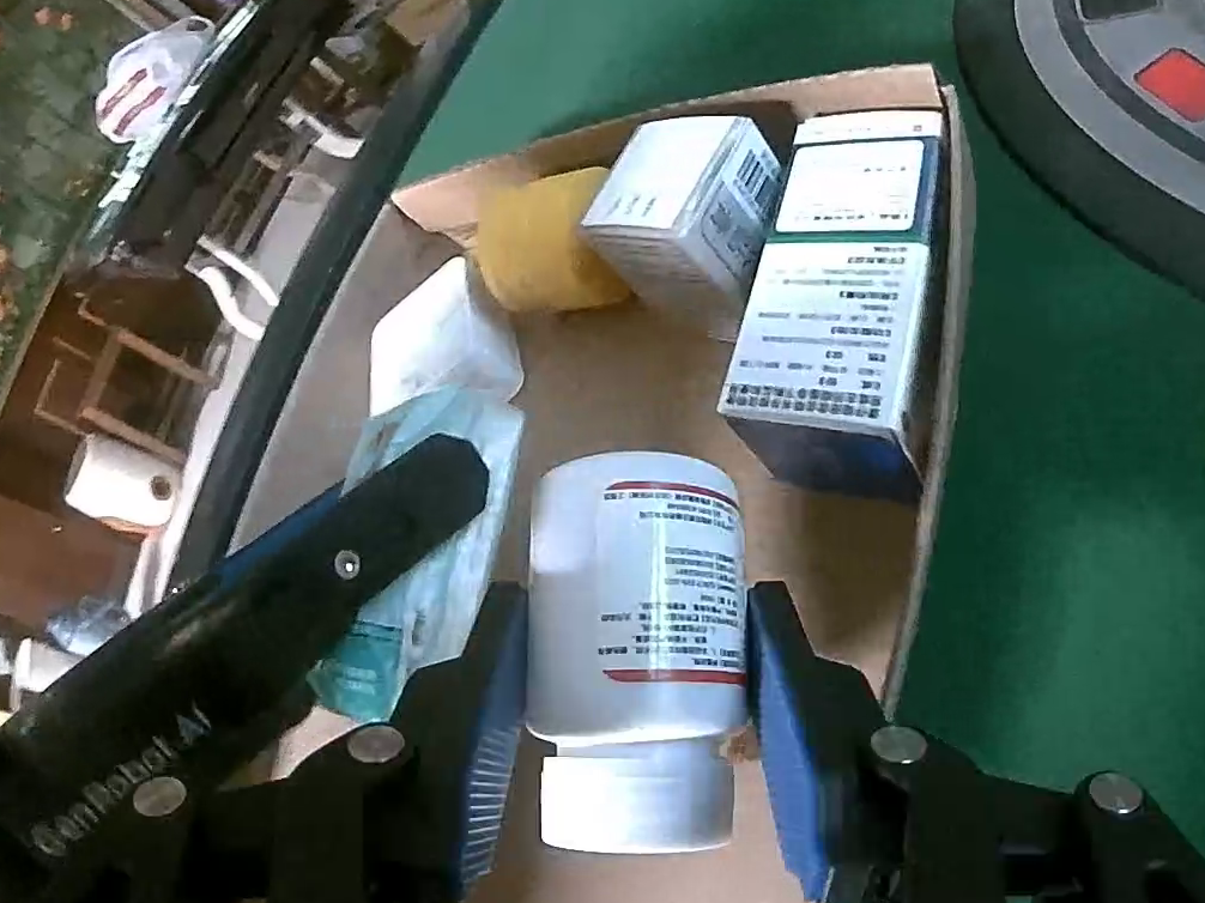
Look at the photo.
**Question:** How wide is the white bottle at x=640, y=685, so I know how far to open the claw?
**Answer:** About 3.3 cm.

